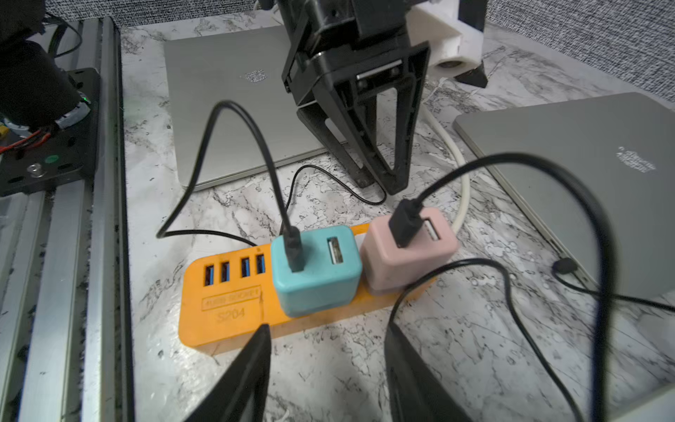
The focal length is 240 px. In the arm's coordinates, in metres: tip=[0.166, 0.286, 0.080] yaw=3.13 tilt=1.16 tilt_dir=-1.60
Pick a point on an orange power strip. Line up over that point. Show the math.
Orange power strip: at (230, 301)
Going straight down, the gripper lands at: (326, 367)
Offset right in the picture: about -0.057 m
Offset up in the picture: about 0.025 m
Picture right, in the arm's axes = (cos(yaw), sin(yaw)) = (cos(3.13), sin(3.13)) = (-1.000, 0.012)
Picture up, in the arm's axes = (-sin(yaw), cos(yaw)) = (-0.012, -1.000)
Move = offset right * picture right + offset up * picture up = -0.057 * (-1.000, 0.012) + 0.025 * (-0.012, -1.000) = (0.057, -0.026) m
Target = tip + move = (0.166, 0.286) + (0.057, -0.026) = (0.223, 0.260) m
Length of the move = sqrt(0.057^2 + (-0.026)^2) = 0.063 m
Lined up before the move (within 0.02 m)? 0.063 >= 0.02, so no
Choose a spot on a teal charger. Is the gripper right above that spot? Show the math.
Teal charger: at (315, 289)
Going straight down, the gripper lands at: (326, 367)
Offset right in the picture: about -0.007 m
Offset up in the picture: about 0.018 m
Picture right, in the arm's axes = (cos(yaw), sin(yaw)) = (cos(3.13), sin(3.13)) = (-1.000, 0.012)
Picture up, in the arm's axes = (-sin(yaw), cos(yaw)) = (-0.012, -1.000)
Move = offset right * picture right + offset up * picture up = -0.007 * (-1.000, 0.012) + 0.018 * (-0.012, -1.000) = (0.007, -0.018) m
Target = tip + move = (0.166, 0.286) + (0.007, -0.018) = (0.173, 0.268) m
Length of the move = sqrt(0.007^2 + (-0.018)^2) = 0.019 m
Lined up (within 0.02 m)? 0.019 < 0.02, so yes
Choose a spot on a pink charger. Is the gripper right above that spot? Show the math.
Pink charger: at (394, 266)
Going straight down, the gripper lands at: (326, 367)
Offset right in the picture: about 0.030 m
Offset up in the picture: about 0.028 m
Picture right, in the arm's axes = (cos(yaw), sin(yaw)) = (cos(3.13), sin(3.13)) = (-1.000, 0.012)
Picture up, in the arm's axes = (-sin(yaw), cos(yaw)) = (-0.012, -1.000)
Move = offset right * picture right + offset up * picture up = 0.030 * (-1.000, 0.012) + 0.028 * (-0.012, -1.000) = (-0.030, -0.028) m
Target = tip + move = (0.166, 0.286) + (-0.030, -0.028) = (0.136, 0.258) m
Length of the move = sqrt((-0.030)^2 + (-0.028)^2) = 0.041 m
Lined up (within 0.02 m)? 0.041 >= 0.02, so no
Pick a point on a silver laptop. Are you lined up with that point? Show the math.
Silver laptop: at (608, 136)
Going straight down, the gripper lands at: (326, 367)
Offset right in the picture: about 0.330 m
Offset up in the picture: about 0.219 m
Picture right, in the arm's axes = (cos(yaw), sin(yaw)) = (cos(3.13), sin(3.13)) = (-1.000, 0.012)
Picture up, in the arm's axes = (-sin(yaw), cos(yaw)) = (-0.012, -1.000)
Move = offset right * picture right + offset up * picture up = 0.330 * (-1.000, 0.012) + 0.219 * (-0.012, -1.000) = (-0.333, -0.215) m
Target = tip + move = (0.166, 0.286) + (-0.333, -0.215) = (-0.167, 0.071) m
Length of the move = sqrt((-0.333)^2 + (-0.215)^2) = 0.396 m
Lined up (within 0.02 m)? 0.396 >= 0.02, so no
